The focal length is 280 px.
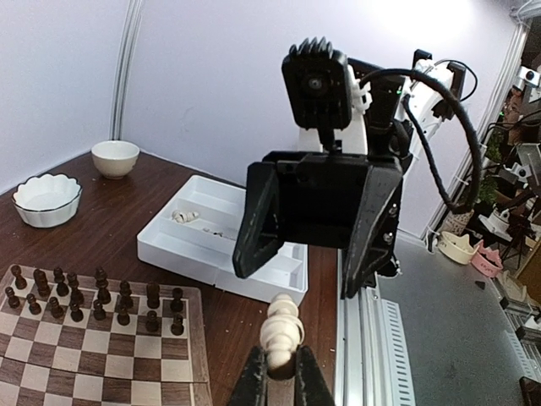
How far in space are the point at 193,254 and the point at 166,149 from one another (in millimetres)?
477

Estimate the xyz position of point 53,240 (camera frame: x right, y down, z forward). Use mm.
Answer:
(-375, 49, 372)

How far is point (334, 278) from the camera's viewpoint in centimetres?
51.9

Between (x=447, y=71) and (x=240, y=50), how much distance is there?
0.51 metres

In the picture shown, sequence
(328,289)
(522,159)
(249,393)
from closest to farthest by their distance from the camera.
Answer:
(249,393) < (328,289) < (522,159)

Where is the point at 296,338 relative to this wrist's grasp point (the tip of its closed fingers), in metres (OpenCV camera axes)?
(0.006, -0.006, 0.006)

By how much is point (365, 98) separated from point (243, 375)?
21.7cm

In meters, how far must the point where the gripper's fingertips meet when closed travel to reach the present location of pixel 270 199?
0.11

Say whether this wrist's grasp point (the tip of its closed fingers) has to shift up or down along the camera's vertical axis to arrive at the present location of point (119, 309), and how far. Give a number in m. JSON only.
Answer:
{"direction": "down", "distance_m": 0.058}

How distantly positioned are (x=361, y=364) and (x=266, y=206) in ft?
1.03

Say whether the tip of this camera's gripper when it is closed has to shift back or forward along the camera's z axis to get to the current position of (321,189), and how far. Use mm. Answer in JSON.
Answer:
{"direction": "forward", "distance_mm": 103}

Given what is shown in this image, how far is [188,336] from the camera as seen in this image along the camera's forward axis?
303 mm

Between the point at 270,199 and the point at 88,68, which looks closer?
the point at 270,199

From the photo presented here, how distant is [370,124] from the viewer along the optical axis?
0.23 m

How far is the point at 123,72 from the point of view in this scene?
704 mm

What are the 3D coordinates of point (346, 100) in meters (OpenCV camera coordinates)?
(0.040, -0.065, 0.155)

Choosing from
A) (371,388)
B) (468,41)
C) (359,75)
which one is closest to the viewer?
(359,75)

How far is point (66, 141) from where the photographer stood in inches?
23.43

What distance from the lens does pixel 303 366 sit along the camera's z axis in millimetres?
77

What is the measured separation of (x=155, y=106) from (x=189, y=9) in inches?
11.94

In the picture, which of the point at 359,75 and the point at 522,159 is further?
the point at 522,159

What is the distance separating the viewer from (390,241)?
17.7 cm

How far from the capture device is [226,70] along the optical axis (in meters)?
0.68

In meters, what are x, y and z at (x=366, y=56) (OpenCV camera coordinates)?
(0.215, -0.380, 0.605)

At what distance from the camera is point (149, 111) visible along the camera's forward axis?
765 millimetres

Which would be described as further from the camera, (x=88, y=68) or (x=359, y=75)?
(x=88, y=68)

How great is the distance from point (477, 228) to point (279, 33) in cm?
113.9
